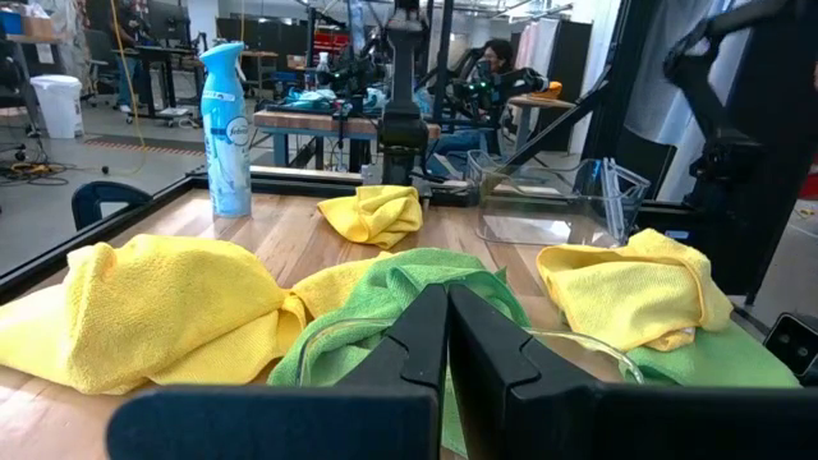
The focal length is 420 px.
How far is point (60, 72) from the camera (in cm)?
403.6
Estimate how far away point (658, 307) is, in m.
0.370
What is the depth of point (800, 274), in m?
1.945
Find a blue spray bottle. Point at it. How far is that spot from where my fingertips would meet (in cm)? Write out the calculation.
Where the fingertips would meet: pixel (450, 305), depth: about 11.0 cm
Blue spray bottle: pixel (229, 128), depth: about 58.0 cm
Forward = object depth - fingertip depth = 58.0 - 11.0 = 47.0 cm
Right of the fingertips: about -26.7 cm
Down from the fingertips: about -16.7 cm
Distance = sqrt(forward^2 + right^2 + down^2) = sqrt(47.0^2 + (-26.7)^2 + (-16.7)^2) = 56.6 cm
